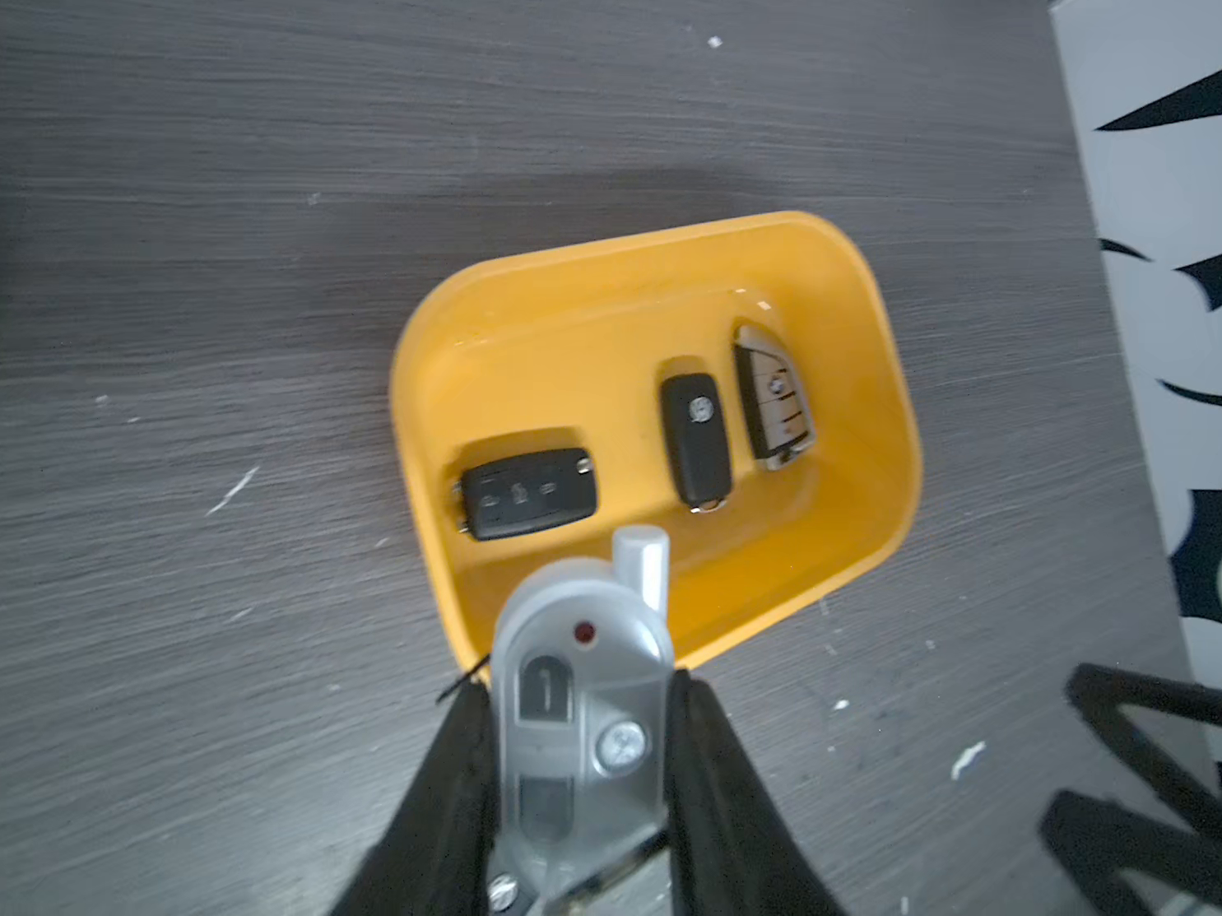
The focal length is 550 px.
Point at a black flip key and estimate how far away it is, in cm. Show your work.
Pixel: (529, 492)
Edge pixels: (464, 505), (594, 481)
Span in pixels = √((594 − 464)² + (505 − 481)²) = 132 px
True span ≈ 6.1 cm
Distance = focal length × true span / span in pixels = 550 × 6.1 / 132 = 25.4 cm
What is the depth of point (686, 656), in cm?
21.4
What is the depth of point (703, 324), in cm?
31.2
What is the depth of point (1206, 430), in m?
0.478
